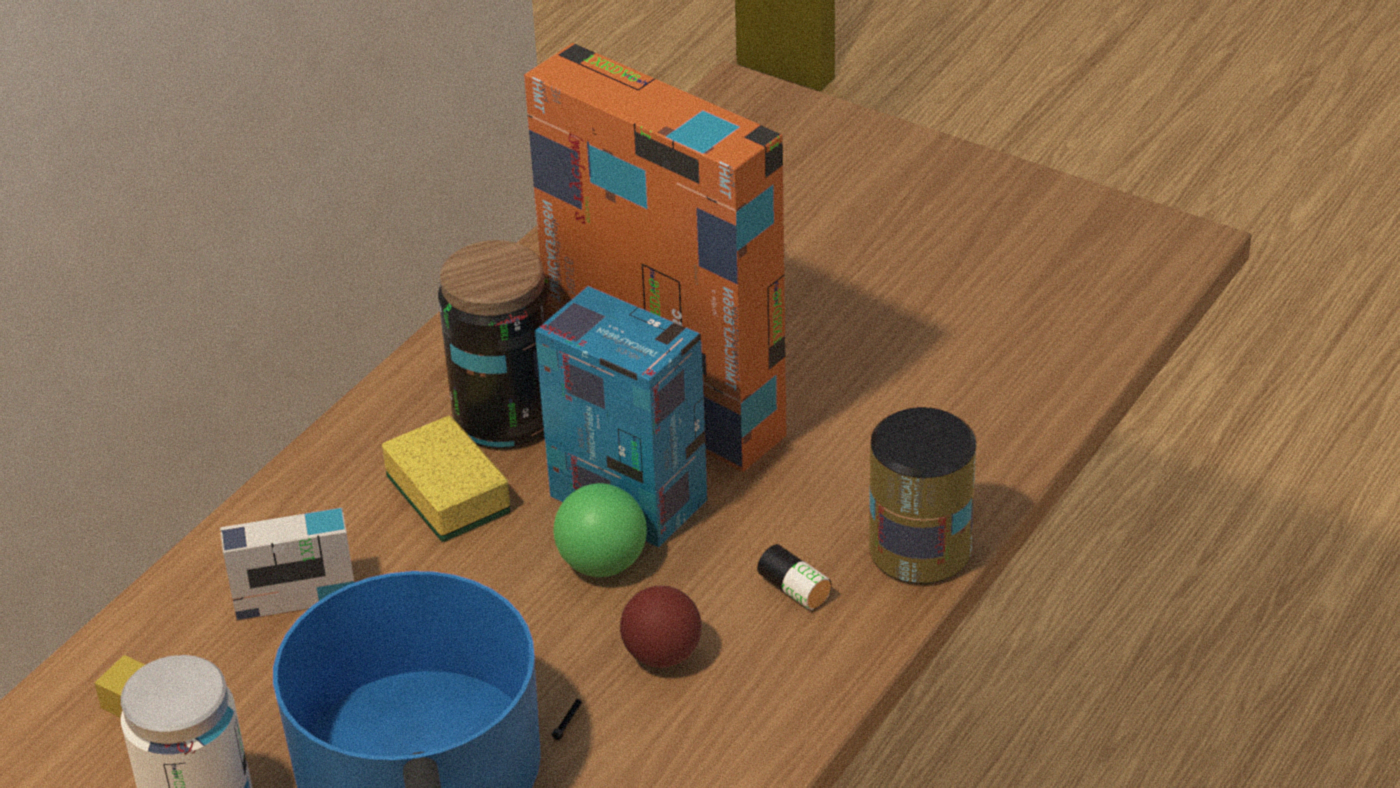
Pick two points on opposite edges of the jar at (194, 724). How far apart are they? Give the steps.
Real size ≈ 7.0 cm
Edge pixels: (125, 739), (237, 716)
Size in the image = sqrt((237 - 125)^2 + (739 - 716)^2) = 114 px
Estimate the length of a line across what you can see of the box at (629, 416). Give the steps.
Real size ≈ 11.7 cm
Edge pixels: (543, 420), (703, 413)
Size in the image = sqrt((703 - 543)^2 + (420 - 413)^2) = 160 px
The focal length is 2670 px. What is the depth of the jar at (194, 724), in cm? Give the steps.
Depth = focal length * real size / size in the image = 2670 * 7.0 / 114 = 163.9 cm
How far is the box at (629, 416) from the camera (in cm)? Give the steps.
Depth = focal length * real size / size in the image = 2670 * 11.7 / 160 = 195.2 cm
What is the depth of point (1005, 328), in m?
2.13
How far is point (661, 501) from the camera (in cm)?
192.4
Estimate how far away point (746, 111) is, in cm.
237.5
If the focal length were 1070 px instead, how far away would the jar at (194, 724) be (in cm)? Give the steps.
Depth = focal length * real size / size in the image = 1070 * 7.0 / 114 = 65.7 cm
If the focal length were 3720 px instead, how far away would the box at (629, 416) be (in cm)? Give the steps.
Depth = focal length * real size / size in the image = 3720 * 11.7 / 160 = 272.0 cm
